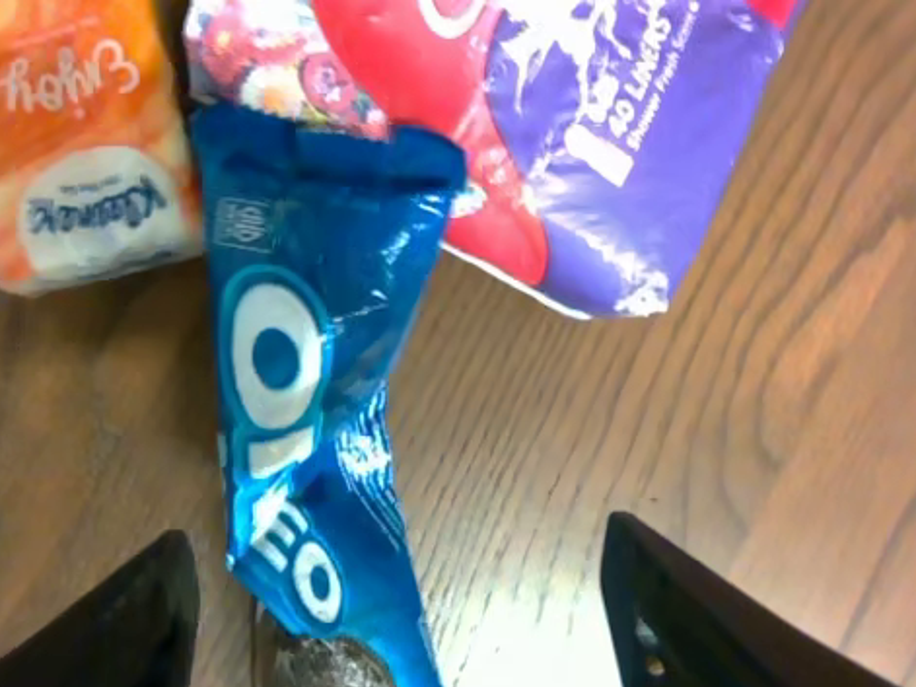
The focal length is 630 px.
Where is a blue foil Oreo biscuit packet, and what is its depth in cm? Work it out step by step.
Position in the image: (302, 429)
Opposite edges: (308, 635), (329, 133)
Apparent size = √((329 - 308)² + (635 - 133)²) = 502 px
Physical size ≈ 11.1 cm
Distance from the camera = focal length · physical size / apparent size = 630 · 11.1 / 502 = 13.9 cm
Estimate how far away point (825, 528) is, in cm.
20.6
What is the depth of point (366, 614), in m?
0.149
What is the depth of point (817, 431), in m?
0.206
